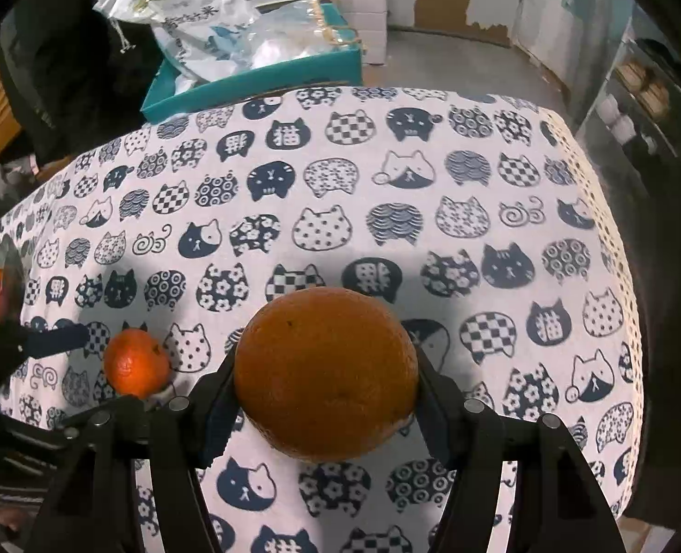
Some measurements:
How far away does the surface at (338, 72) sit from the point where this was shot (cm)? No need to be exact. Estimated at 34 cm.
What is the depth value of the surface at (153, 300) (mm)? About 191 mm.
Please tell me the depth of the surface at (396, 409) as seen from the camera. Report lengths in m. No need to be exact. Maybe 0.08 m.
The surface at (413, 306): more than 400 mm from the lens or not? no
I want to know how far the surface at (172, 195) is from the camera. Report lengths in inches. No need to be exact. Approximately 9 in.
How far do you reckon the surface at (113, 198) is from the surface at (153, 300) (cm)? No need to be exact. My estimate is 14 cm.
